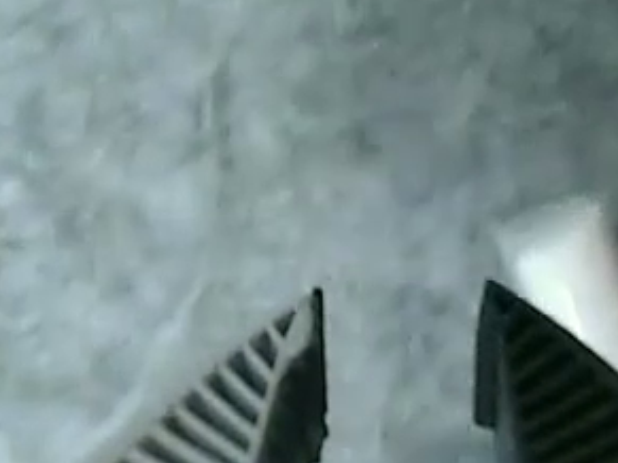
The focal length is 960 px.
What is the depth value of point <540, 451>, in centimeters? It's 10 cm away.
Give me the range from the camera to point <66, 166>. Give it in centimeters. Maybe 19 cm.
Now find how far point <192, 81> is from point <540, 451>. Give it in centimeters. Estimated: 11 cm.
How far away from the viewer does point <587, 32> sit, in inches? Looks like 7 in.
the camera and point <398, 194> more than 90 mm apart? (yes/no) Yes
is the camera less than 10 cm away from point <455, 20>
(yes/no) No
